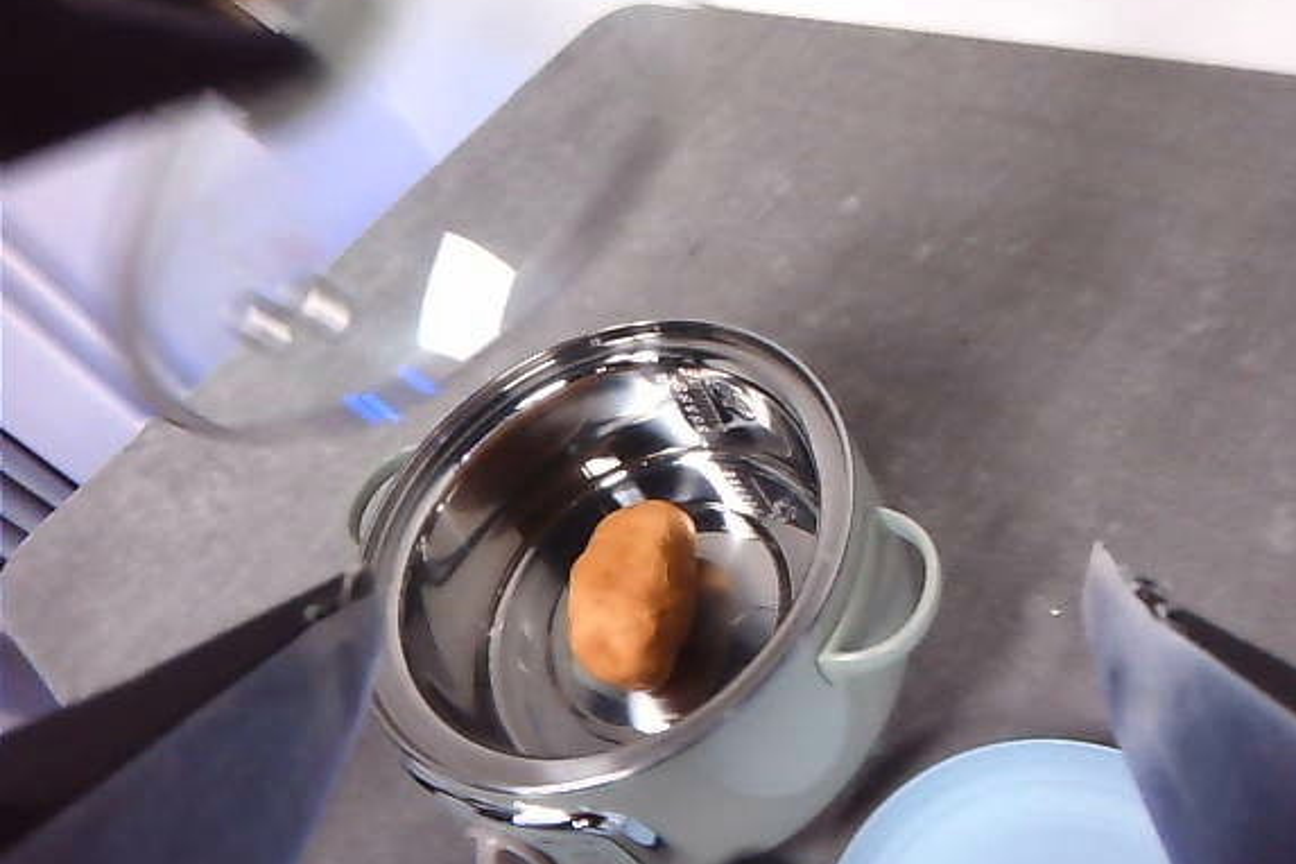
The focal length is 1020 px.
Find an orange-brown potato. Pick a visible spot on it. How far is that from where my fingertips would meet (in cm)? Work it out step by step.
Where the fingertips would meet: at (740, 594), depth ≈ 13.4 cm
Orange-brown potato: at (632, 595), depth ≈ 45.9 cm
Ahead = object depth - fingertip depth = 45.9 - 13.4 = 32.5 cm
Right of the fingertips ≈ -4.9 cm
Down from the fingertips ≈ 6.4 cm
Distance = √(ahead² + right² + down²) = √(32.5² + (-4.9)² + 6.4²) = 33.5 cm
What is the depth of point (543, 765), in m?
0.389
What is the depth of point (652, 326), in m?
0.508
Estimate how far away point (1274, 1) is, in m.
0.655
